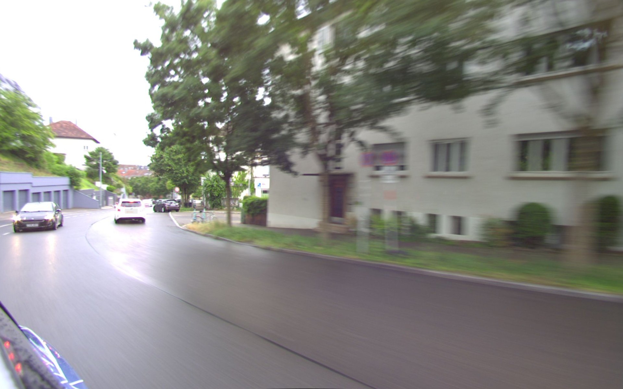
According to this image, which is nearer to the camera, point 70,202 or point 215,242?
point 215,242

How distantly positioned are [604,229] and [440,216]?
456 cm

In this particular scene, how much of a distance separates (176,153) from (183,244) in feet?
102

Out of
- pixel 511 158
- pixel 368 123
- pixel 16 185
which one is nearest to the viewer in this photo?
pixel 368 123

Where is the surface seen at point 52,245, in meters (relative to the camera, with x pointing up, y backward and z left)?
(-1.73, -10.99, 8.62)

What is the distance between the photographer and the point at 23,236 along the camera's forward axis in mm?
14290

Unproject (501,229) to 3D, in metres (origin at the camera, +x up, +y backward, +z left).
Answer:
(-1.04, -9.65, -5.81)

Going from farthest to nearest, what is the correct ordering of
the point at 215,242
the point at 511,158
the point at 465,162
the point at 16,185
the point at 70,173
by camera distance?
the point at 70,173
the point at 16,185
the point at 215,242
the point at 465,162
the point at 511,158

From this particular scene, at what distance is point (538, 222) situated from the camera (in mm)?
8944

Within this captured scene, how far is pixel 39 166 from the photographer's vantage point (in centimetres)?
4431

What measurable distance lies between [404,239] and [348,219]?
116 inches

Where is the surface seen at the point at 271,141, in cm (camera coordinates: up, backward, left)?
(181, -1148, 125)

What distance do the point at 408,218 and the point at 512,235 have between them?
3703 millimetres

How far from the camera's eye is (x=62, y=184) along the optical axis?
44.5 metres

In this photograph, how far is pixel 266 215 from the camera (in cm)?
1934

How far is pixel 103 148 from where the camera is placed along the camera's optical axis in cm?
6941

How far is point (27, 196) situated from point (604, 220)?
155 feet

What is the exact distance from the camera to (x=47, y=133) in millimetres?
39498

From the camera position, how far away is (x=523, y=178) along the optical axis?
10131 millimetres

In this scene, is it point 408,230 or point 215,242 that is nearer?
point 408,230

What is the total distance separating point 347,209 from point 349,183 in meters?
1.18

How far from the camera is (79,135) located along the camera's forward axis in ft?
230

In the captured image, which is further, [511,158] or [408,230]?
[408,230]
